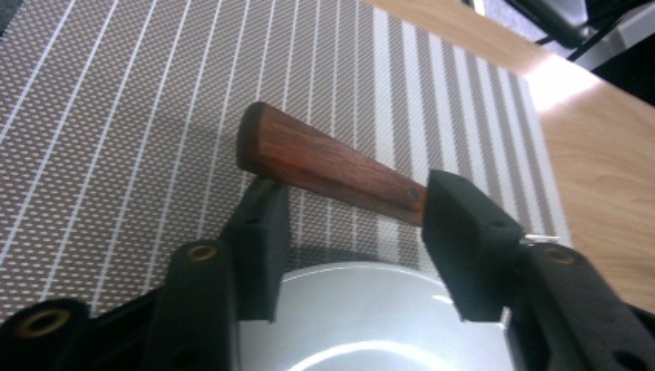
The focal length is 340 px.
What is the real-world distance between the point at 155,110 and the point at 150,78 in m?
0.015

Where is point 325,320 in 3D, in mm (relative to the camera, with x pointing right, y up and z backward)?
(0, -49, -121)

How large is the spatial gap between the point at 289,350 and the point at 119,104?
0.110 m

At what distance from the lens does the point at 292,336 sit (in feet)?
0.379

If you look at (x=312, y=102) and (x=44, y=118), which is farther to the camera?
(x=312, y=102)

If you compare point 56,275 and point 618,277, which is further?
point 618,277

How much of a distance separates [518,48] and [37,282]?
1.141ft

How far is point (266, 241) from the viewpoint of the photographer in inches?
2.87

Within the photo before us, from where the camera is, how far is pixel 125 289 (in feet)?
0.347

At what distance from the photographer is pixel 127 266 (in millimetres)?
108

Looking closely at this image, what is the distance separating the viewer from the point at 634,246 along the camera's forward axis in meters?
0.251

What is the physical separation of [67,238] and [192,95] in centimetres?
7.0

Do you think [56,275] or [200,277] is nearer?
[200,277]

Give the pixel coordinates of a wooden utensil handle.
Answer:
(328,164)

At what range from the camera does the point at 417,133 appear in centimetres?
19.1

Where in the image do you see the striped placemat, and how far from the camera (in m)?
(155, 99), 0.132 m

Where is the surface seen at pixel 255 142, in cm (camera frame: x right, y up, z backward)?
(-1.9, 1.1, -9.0)

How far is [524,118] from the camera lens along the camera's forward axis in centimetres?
24.8

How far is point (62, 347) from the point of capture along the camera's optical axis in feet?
0.161
